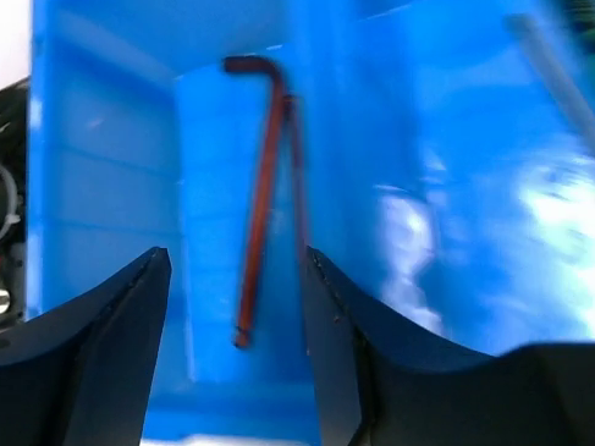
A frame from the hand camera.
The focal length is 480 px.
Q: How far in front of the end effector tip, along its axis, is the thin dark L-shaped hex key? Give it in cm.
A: Looks like 15.2 centimetres.
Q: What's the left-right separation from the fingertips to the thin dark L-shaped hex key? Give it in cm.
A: Looks like 2.3 centimetres right.
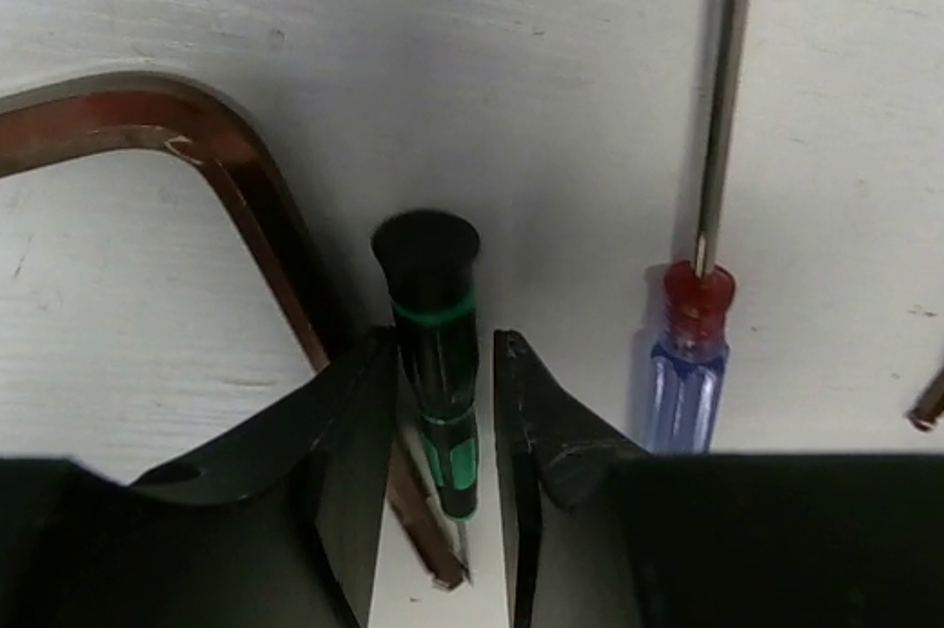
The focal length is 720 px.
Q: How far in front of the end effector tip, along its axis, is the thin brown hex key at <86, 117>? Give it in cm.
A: Looks like 0.6 centimetres.
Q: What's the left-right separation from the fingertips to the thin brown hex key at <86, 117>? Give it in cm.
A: Looks like 5.4 centimetres left.
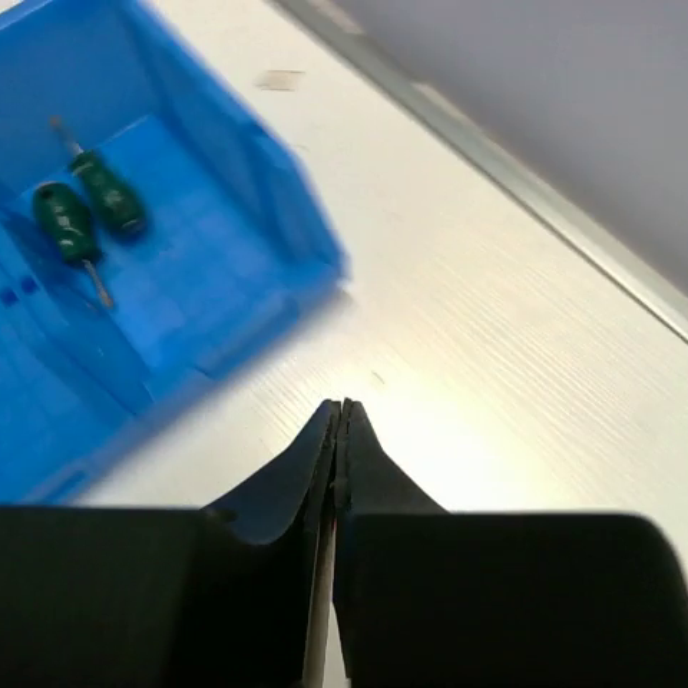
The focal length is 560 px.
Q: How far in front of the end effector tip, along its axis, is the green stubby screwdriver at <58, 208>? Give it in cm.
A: Looks like 22.8 centimetres.
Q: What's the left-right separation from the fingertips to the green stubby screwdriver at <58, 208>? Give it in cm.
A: Looks like 20.2 centimetres left.
